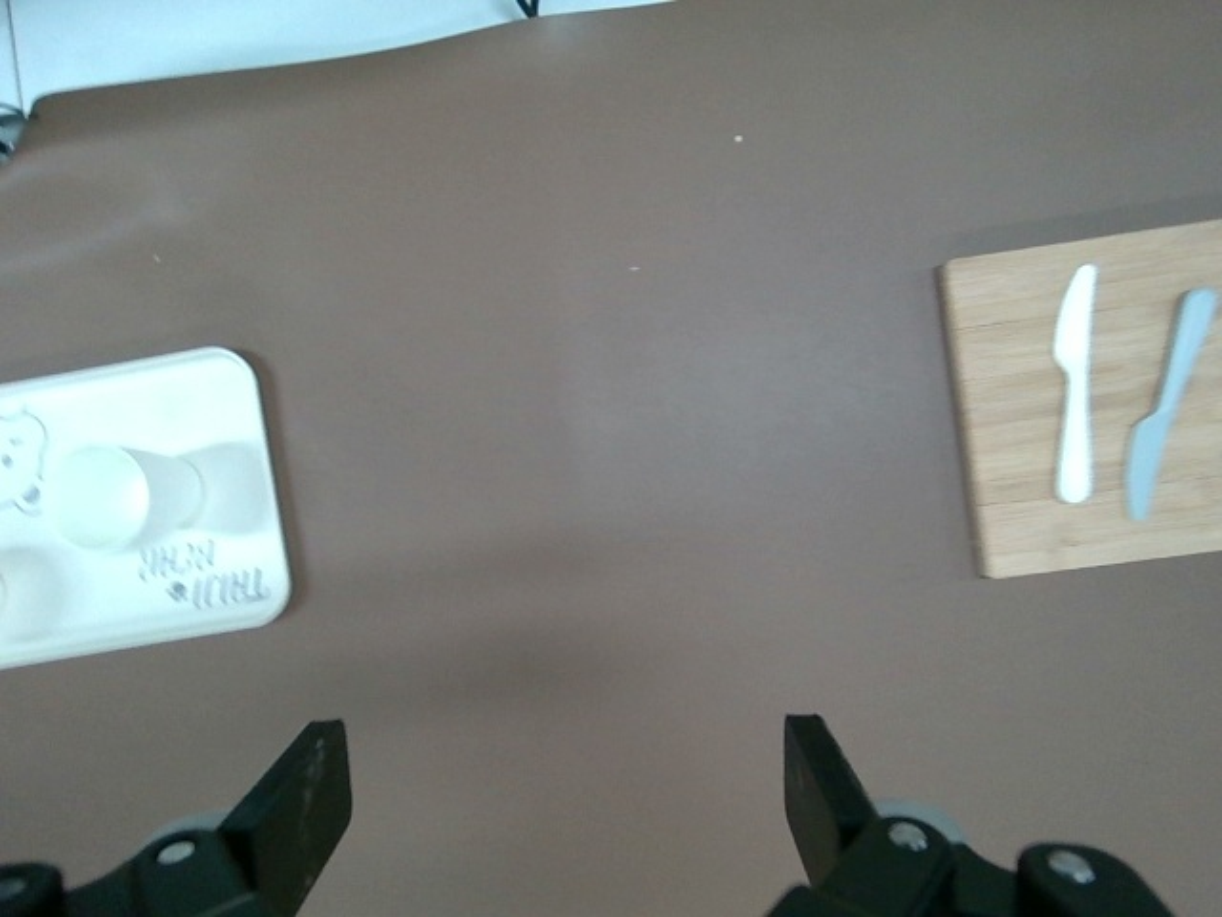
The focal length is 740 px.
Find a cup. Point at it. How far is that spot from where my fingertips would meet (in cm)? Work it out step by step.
Where the fingertips would meet: at (567, 730), depth ≈ 16.4 cm
Cup: at (96, 493), depth ≈ 51.3 cm
Ahead = object depth - fingertip depth = 51.3 - 16.4 = 34.9 cm
Right of the fingertips ≈ -35.3 cm
Down from the fingertips ≈ -3.7 cm
Straight-line distance = √(ahead² + right² + down²) = √(34.9² + (-35.3)² + (-3.7)²) = 49.8 cm
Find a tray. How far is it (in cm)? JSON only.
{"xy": [212, 392], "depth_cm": 58.2}
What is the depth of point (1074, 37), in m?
0.548
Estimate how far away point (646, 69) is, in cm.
56.5
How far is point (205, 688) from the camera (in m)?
0.588
